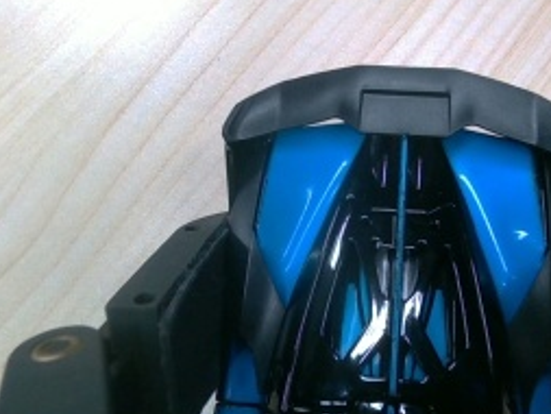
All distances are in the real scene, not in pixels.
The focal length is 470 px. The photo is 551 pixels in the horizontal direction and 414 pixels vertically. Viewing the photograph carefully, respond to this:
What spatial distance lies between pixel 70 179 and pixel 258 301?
0.250 ft

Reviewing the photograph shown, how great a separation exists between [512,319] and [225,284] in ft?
0.160

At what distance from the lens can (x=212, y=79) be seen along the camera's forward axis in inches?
5.34

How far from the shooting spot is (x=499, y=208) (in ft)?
0.245

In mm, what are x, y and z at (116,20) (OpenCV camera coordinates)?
(-46, -55, 147)

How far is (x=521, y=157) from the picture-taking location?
2.98 inches

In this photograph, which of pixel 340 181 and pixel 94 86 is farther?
pixel 94 86

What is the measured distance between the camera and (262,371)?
7.8cm

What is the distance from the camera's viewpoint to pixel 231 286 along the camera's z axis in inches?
3.30

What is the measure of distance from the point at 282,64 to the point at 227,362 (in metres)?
0.085

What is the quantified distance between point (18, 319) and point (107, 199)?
0.035 metres

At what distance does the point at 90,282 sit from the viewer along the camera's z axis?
0.123 meters

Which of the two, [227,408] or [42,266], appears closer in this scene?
[227,408]

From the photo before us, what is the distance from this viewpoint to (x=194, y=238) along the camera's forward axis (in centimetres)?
8.5

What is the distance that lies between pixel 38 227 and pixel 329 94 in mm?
87

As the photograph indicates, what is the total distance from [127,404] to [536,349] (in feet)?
0.203

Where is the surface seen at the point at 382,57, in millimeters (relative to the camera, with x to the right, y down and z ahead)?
(30, -42, 129)

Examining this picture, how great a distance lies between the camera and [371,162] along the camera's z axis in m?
0.081

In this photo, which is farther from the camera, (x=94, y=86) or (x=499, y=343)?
(x=94, y=86)

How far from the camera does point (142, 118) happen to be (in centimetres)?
13.5

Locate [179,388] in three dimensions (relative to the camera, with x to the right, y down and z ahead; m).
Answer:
(-0.013, 0.026, 0.069)
